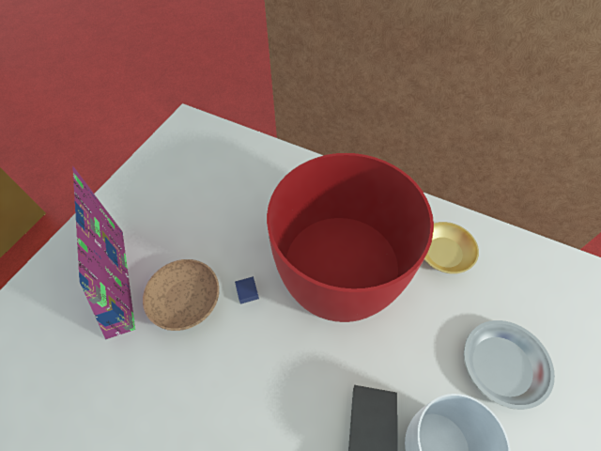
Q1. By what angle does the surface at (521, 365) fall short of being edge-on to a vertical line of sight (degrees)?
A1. 90 degrees.

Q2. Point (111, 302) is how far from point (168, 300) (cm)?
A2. 8.5 centimetres.

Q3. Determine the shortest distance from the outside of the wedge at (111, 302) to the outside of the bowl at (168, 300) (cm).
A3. 2.1 centimetres.

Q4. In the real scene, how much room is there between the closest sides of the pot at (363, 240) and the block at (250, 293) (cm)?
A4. 3.6 centimetres.

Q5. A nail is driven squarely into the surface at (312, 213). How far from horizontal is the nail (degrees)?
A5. 11 degrees.

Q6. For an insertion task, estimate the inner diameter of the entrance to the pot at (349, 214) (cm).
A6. 18.0 centimetres.

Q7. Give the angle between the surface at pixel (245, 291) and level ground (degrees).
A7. 0 degrees.

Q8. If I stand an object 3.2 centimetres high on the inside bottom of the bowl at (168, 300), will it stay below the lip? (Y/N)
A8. N.

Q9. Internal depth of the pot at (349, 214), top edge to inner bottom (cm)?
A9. 12.6 centimetres.

